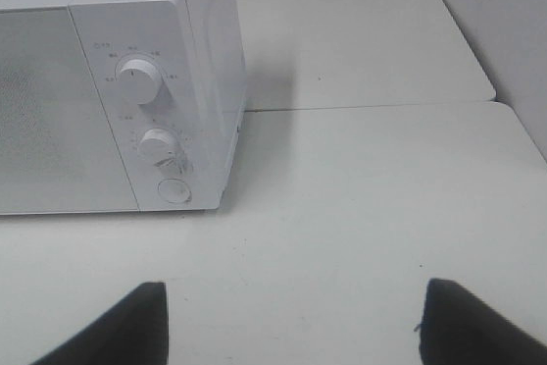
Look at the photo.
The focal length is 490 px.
1. Measure the width of the round button from the image.
Probably around 1.4 inches.
2. Compute the depth of the pale off-white counter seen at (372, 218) in camera coordinates.
The pale off-white counter sits about 21.8 inches away.
3. Report the depth value at the round button.
Its depth is about 21.3 inches.
4. For the log: distance between the round button seen at (174, 190) and the boxy white microwave oven seen at (109, 100)?
Straight line: 4.7 inches.
